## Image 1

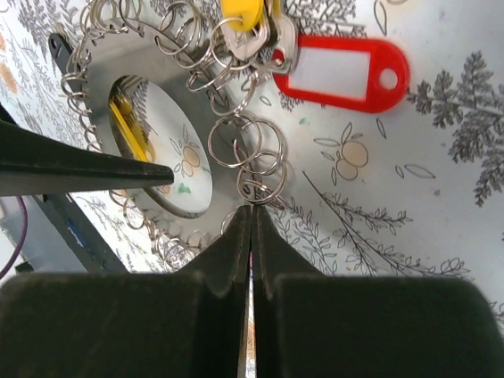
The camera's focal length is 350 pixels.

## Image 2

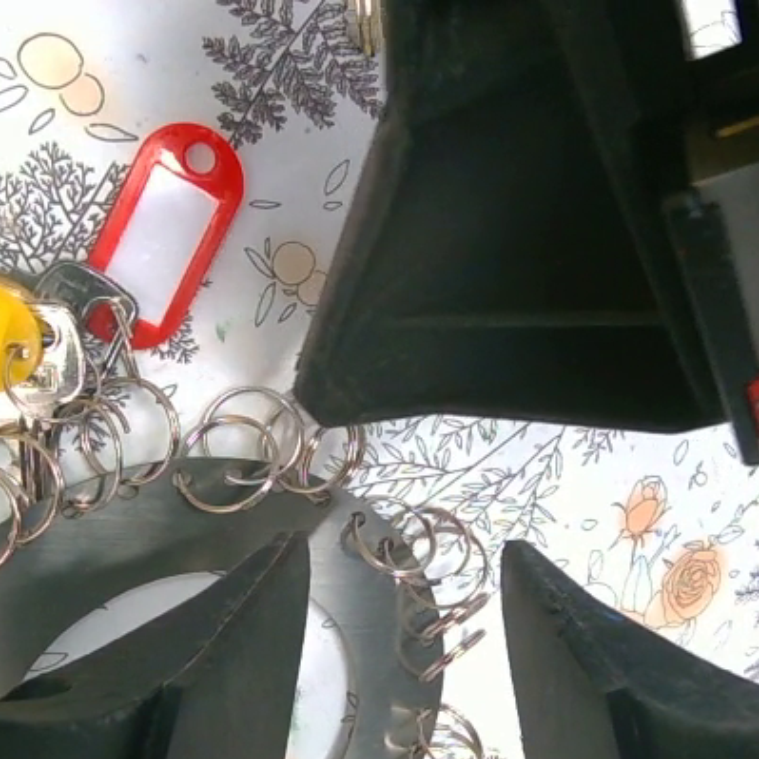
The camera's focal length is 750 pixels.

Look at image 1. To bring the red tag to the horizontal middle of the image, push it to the left.
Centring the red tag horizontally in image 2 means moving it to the right.
